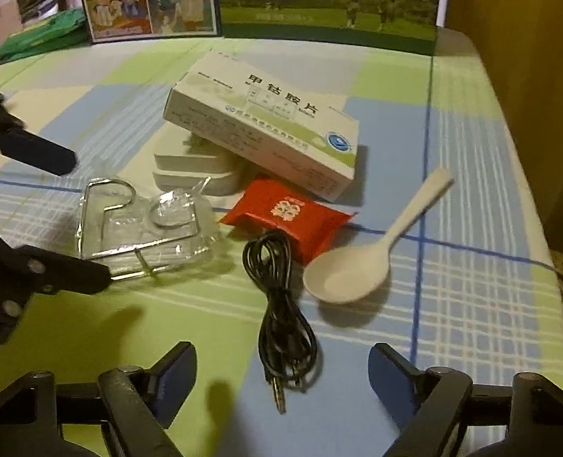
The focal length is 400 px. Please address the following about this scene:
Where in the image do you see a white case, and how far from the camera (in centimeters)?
(195, 164), 26.2 centimeters

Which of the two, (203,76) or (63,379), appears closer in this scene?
(63,379)

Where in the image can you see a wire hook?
(144, 230)

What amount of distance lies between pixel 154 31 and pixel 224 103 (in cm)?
38.5

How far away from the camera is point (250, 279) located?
22.2 cm

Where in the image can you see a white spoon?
(365,257)

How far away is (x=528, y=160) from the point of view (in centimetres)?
65.0

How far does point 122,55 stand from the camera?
496mm

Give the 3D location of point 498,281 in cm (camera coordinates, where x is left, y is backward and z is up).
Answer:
(-12.7, -21.3, -3.0)

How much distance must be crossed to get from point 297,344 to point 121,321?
0.315 feet

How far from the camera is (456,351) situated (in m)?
0.184

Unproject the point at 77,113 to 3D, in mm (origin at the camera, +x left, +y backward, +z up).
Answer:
(215, -382, 124)

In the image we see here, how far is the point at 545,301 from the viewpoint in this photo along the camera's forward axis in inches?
7.91

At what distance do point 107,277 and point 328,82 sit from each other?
0.297m

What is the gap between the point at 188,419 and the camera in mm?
165

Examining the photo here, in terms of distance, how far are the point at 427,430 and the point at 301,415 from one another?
0.367 feet

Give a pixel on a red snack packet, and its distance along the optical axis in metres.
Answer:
(285, 214), 0.231 metres

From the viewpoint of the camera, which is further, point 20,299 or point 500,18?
point 500,18

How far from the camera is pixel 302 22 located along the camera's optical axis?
46.4 cm

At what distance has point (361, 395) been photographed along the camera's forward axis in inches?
6.76

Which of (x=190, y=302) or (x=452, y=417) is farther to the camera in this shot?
(x=190, y=302)

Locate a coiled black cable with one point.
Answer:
[282, 306]
